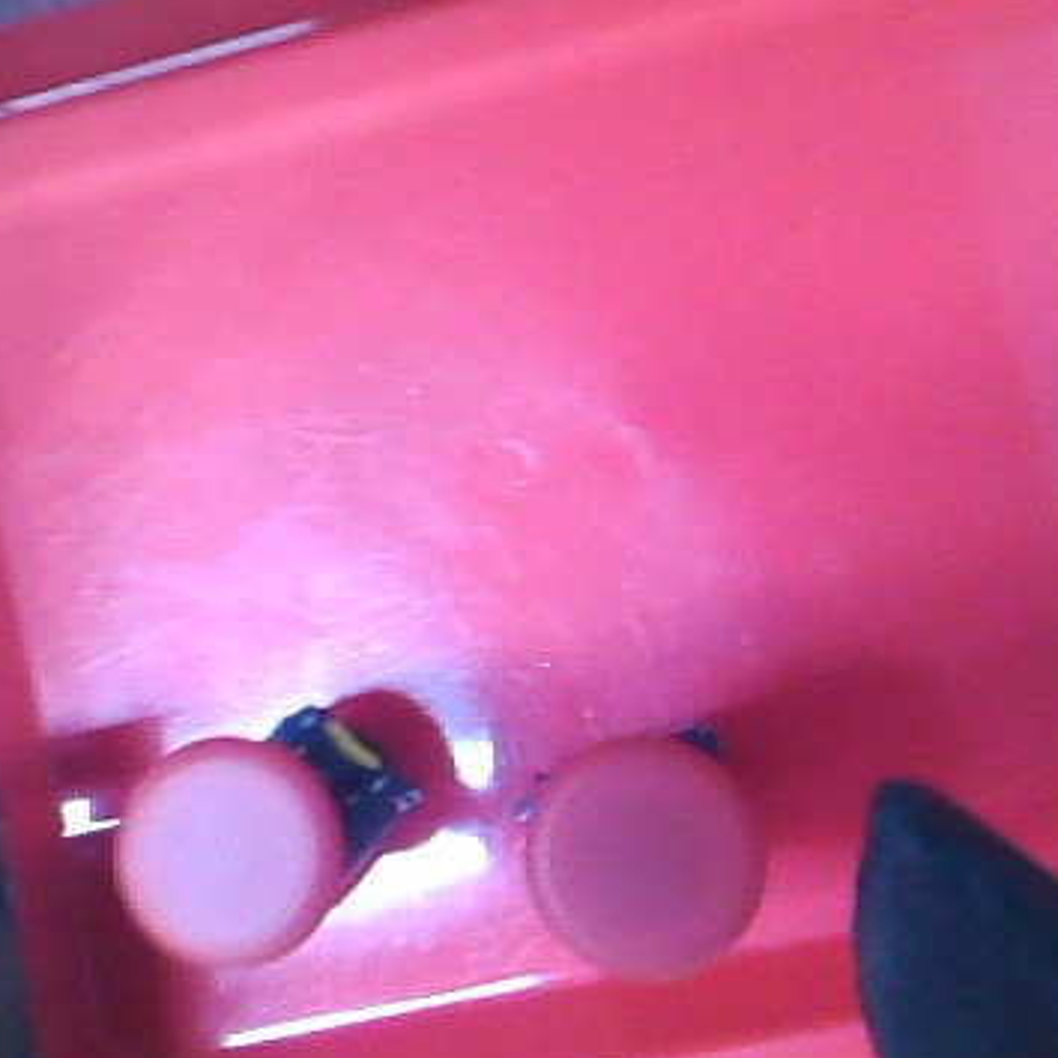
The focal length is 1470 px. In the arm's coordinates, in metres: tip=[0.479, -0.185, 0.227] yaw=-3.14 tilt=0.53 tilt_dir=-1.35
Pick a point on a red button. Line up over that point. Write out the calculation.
Red button: at (647, 841)
Spot straight below the gripper: (550, 834)
Gap right in the image ≈ 0.015 m
Gap up in the image ≈ -0.001 m
Image right, in the arm's axes = (cos(yaw), sin(yaw)) = (cos(-3.14), sin(-3.14)) = (-1.000, -0.002)
Image up, in the arm's axes = (-sin(yaw), cos(yaw)) = (0.002, -1.000)
Move = gap right × image right + gap up × image up = 0.015 × (-1.000, -0.002) + (-0.001) × (0.002, -1.000) = (-0.015, 0.001) m
Goal = tip + move = (0.479, -0.185) + (-0.015, 0.001) = (0.464, -0.184) m
Distance to move = √((-0.015)² + 0.001²) = 0.015 m
Already lined up (within 0.02 m)? 0.015 < 0.02, so yes
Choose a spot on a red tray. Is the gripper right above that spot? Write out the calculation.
Red tray: at (811, 324)
Spot straight below the gripper: (550, 834)
Gap right in the image ≈ 0.054 m
Gap up in the image ≈ 0.101 m
Image right, in the arm's axes = (cos(yaw), sin(yaw)) = (cos(-3.14), sin(-3.14)) = (-1.000, -0.002)
Image up, in the arm's axes = (-sin(yaw), cos(yaw)) = (0.002, -1.000)
Move = gap right × image right + gap up × image up = 0.054 × (-1.000, -0.002) + 0.101 × (0.002, -1.000) = (-0.054, -0.101) m
Goal = tip + move = (0.479, -0.185) + (-0.054, -0.101) = (0.425, -0.286) m
Distance to move = √((-0.054)² + (-0.101)²) = 0.115 m
Lined up (within 0.02 m)? 0.115 ≥ 0.02, so no
